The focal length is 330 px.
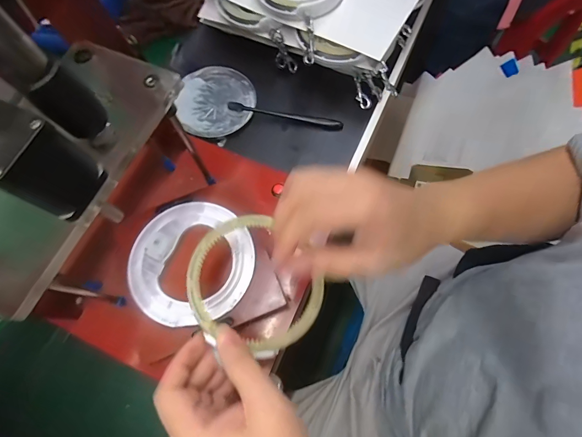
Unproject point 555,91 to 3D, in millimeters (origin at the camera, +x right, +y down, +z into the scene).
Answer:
(633, -303, 787)

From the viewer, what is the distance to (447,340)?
15.01 inches

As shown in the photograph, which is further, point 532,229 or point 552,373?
point 532,229

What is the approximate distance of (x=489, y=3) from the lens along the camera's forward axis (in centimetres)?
89.0

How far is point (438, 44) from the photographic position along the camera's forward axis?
1.022 m

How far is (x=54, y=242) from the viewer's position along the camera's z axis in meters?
0.250

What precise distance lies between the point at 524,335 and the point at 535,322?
0.016 m

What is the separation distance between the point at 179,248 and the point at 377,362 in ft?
1.254

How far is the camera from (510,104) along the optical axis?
2.782ft

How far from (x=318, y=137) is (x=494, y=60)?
0.698 metres

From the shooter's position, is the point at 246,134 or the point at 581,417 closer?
the point at 581,417

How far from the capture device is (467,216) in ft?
0.964

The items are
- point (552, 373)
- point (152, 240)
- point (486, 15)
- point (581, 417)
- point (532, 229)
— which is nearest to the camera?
point (581, 417)

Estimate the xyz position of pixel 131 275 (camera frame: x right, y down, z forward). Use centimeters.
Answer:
(-17.3, 6.1, 35.6)

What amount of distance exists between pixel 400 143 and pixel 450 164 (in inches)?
6.08

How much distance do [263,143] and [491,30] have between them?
0.899 meters

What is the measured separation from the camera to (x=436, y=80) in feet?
3.094

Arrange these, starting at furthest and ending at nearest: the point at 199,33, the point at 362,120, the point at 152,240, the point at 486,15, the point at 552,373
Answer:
the point at 486,15 → the point at 199,33 → the point at 362,120 → the point at 152,240 → the point at 552,373

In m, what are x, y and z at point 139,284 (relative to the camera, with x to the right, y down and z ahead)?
(-0.162, 0.071, 0.352)

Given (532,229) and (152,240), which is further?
(152,240)

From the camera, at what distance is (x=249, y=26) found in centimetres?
49.3

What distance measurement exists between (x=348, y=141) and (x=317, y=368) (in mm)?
507

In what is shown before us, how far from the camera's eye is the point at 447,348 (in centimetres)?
37.6
